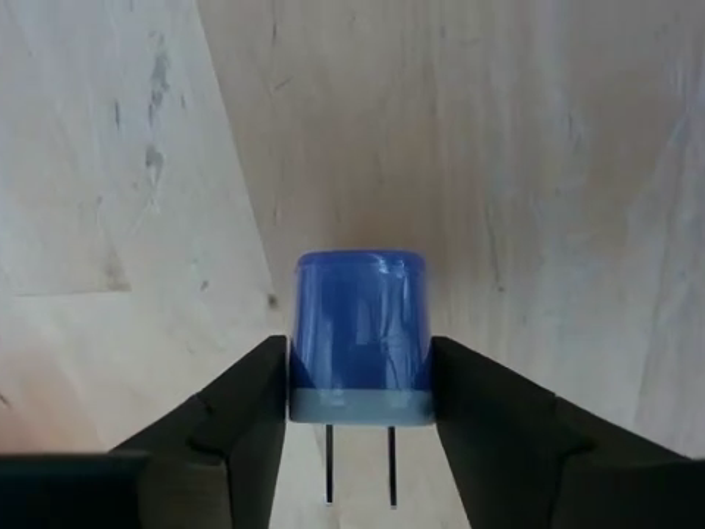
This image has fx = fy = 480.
Okay, the spot at (310, 218) versus the spot at (166, 350): which one's closer to the camera? Tell me briefly.

The spot at (310, 218), it seems.

Okay, the spot at (194, 365) versus the spot at (698, 291): which one's closer to the camera? Tell me briefly.

The spot at (698, 291), it seems.

Okay, the spot at (129, 34) versus the spot at (557, 362): which one's closer to the camera? Tell me briefly.

The spot at (129, 34), it seems.

Less than 0.046 meters from the camera: is that where the spot at (156, 155) is?

no

Calculate the distance from the spot at (310, 218) to the spot at (194, 365). Tell me briefly.

approx 0.072 meters

